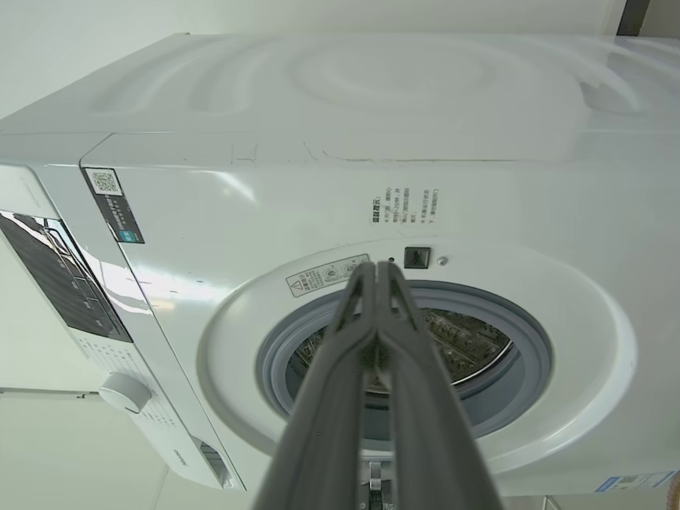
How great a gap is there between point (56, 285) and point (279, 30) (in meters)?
0.602

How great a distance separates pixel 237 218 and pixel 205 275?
7.1 centimetres

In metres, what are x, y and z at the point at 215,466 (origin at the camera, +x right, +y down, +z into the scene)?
(-0.192, 0.326, 0.614)

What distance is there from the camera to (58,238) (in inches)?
13.19

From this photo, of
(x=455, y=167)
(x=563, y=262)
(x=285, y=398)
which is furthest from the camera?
(x=285, y=398)

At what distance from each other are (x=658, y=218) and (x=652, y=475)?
0.549m

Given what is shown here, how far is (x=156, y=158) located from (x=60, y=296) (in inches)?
8.17

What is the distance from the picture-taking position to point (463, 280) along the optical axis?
1.160ft

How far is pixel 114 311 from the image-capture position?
1.277ft

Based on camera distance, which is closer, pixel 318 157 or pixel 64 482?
pixel 318 157

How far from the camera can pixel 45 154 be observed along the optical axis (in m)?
0.296

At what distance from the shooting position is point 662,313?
33.6cm

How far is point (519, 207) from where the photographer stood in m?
0.276

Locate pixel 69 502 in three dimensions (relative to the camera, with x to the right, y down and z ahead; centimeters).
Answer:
(-82.0, 75.2, 121.3)

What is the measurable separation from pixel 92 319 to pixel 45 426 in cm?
136.4

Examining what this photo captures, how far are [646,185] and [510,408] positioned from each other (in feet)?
1.124

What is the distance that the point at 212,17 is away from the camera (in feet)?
2.412

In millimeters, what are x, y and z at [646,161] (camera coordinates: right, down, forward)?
(214, -66, 251)

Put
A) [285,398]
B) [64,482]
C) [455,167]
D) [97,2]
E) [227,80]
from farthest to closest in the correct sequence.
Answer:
1. [64,482]
2. [97,2]
3. [285,398]
4. [227,80]
5. [455,167]

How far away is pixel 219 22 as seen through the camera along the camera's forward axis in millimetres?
740

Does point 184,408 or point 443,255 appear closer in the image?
point 443,255

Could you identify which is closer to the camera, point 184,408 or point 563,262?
point 563,262

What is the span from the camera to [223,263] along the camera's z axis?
1.085 feet
